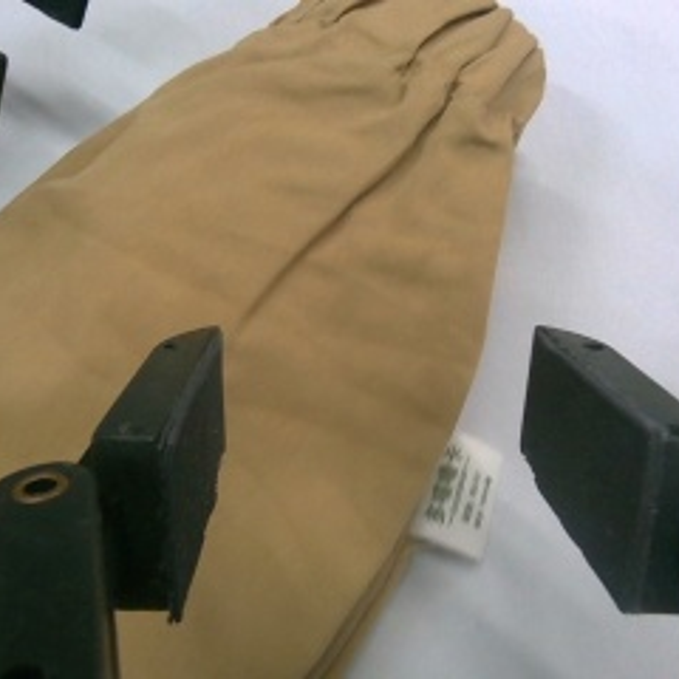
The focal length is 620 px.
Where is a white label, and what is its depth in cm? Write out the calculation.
Location: (459, 499)
Edge pixels: (443, 550), (488, 446)
Apparent span = √((488 − 443)² + (550 − 446)²) = 113 px
Actual span ≈ 2.6 cm
Distance = focal length × actual span / apparent span = 620 × 2.6 / 113 = 14.3 cm
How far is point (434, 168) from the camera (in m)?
0.175
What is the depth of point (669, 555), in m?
0.070
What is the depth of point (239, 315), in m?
0.157
